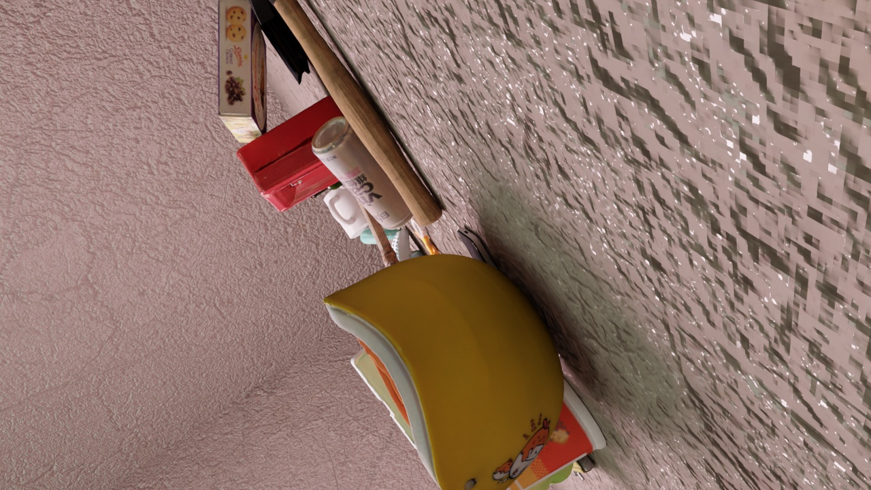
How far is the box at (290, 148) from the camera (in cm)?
87.8
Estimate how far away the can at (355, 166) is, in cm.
69.1
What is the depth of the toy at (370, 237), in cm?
119.3
